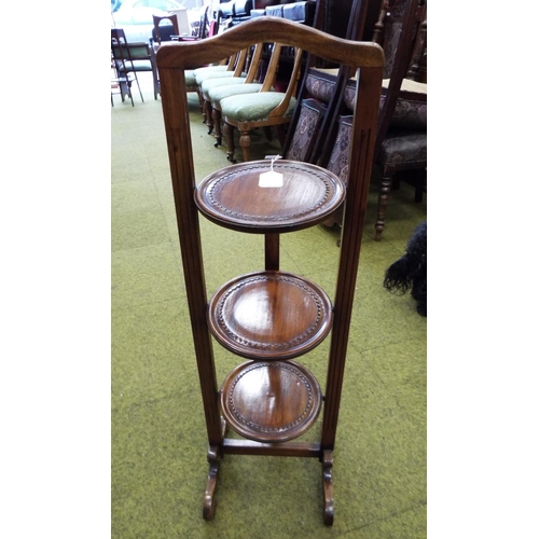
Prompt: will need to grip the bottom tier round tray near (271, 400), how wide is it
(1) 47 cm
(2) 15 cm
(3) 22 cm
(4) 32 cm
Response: (3)

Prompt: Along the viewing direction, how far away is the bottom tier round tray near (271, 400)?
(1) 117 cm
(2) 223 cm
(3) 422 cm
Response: (1)

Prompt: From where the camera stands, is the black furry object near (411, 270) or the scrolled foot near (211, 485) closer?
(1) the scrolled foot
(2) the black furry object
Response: (1)

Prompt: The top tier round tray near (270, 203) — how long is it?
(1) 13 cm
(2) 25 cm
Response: (2)

